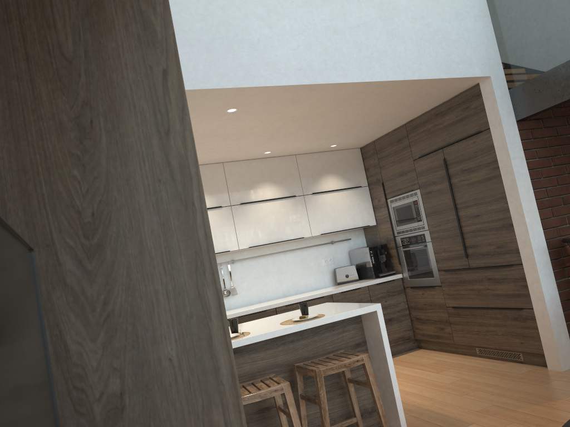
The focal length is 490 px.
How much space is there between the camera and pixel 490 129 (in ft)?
13.5

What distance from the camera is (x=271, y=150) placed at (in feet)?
16.9

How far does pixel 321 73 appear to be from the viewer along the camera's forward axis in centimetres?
342

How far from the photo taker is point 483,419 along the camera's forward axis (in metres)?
3.19

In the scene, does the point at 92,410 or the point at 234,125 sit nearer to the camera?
the point at 92,410

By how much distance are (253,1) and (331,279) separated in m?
3.46

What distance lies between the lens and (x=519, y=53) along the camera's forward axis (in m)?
3.98

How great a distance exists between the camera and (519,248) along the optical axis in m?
4.02

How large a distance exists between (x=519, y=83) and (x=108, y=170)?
165 inches

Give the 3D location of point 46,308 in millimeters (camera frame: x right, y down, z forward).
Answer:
(-240, 96, 498)

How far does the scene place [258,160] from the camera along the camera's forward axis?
5410 mm

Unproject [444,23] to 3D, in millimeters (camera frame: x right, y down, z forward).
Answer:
(1269, -1513, 3930)

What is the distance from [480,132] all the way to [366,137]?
1455 mm

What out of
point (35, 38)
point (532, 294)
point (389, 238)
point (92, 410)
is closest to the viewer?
point (92, 410)

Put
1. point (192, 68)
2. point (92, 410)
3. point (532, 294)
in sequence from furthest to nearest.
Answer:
point (532, 294) → point (192, 68) → point (92, 410)

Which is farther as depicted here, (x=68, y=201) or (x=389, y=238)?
(x=389, y=238)

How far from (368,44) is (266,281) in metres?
2.91

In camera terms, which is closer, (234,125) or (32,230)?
(32,230)

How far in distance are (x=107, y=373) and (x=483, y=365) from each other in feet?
14.8

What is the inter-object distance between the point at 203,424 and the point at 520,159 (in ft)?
13.3

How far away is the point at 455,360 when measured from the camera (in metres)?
4.72

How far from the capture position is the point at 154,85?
1.89 feet

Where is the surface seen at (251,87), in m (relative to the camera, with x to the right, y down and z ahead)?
(-0.22, -0.82, 3.21)
